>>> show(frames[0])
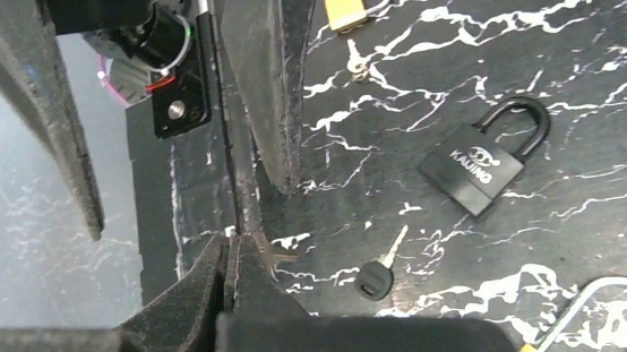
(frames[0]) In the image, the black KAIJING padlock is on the right.
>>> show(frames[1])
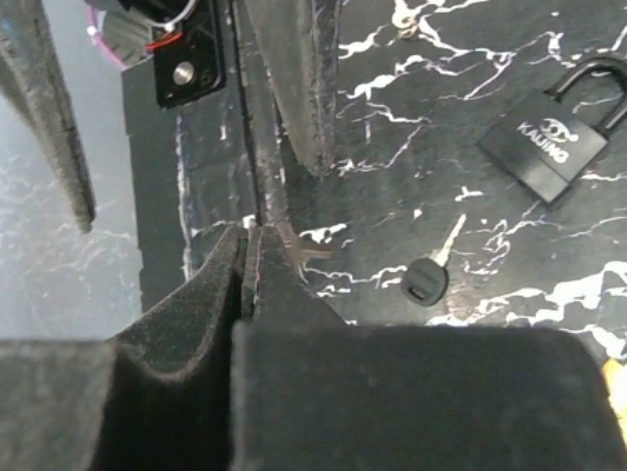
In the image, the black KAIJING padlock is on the right.
